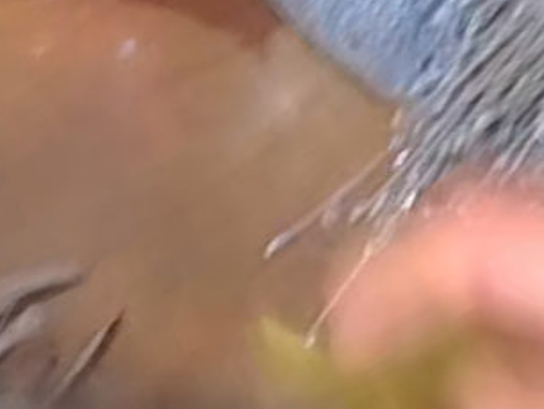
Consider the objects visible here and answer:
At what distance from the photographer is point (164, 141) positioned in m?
0.355

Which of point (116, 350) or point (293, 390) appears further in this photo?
point (116, 350)

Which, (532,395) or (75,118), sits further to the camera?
(75,118)

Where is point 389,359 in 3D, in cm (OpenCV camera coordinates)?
(1.8, 2.4, 18.6)

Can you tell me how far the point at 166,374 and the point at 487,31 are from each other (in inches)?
4.89

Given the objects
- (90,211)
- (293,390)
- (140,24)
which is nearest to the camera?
(293,390)

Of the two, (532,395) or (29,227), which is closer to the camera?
(532,395)

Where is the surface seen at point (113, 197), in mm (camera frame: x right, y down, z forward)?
(-46, -2, 339)

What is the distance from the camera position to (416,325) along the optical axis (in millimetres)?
186

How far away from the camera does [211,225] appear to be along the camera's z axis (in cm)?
33.6

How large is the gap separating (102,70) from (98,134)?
25 mm

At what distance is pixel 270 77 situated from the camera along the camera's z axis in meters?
0.374

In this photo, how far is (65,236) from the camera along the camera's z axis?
32.8 cm

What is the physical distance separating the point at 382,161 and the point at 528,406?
0.130 m

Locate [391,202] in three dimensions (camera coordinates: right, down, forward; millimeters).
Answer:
(28, -1, 280)

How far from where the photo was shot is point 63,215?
333mm

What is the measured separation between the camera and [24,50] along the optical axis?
36.4 cm

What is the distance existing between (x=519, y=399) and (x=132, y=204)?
0.184 meters

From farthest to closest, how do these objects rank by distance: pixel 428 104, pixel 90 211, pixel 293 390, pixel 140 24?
pixel 140 24, pixel 90 211, pixel 428 104, pixel 293 390

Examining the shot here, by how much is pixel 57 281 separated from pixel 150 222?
39 mm

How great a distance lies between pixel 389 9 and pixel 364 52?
0.024 metres

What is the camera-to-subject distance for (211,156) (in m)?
0.354

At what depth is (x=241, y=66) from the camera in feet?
1.229
